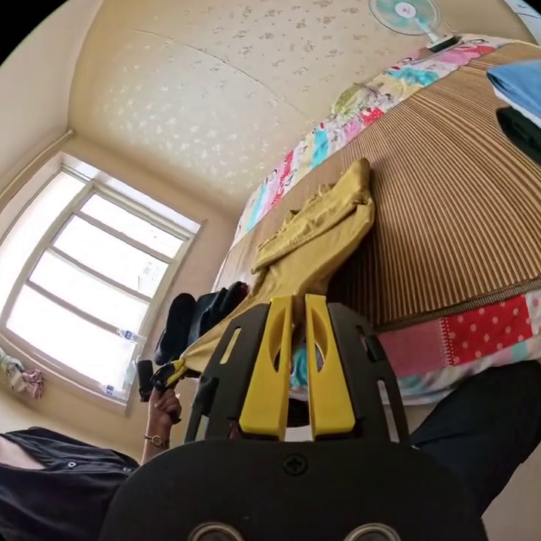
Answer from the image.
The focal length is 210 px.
(1) I'm checking: point (153, 329) further than 77 centimetres from the camera?
Solution: Yes
(2) I'd like the distance from the camera to point (383, 312). Roughly is fine.
Solution: 29 centimetres
(3) If you measured from the camera, how much farther would point (111, 257) be than point (145, 353)? Roughly is fine.
Solution: 24 centimetres
(4) What depth does the camera see point (294, 148) at? Roughly is fine.
Solution: 160 centimetres
(5) Which has more distance from the camera: point (173, 323) or point (417, 362)?
Solution: Point (173, 323)
(6) If you stretched a string from point (153, 329) straight to point (145, 353), how long would it be? Roughly is fine.
Solution: 21 centimetres
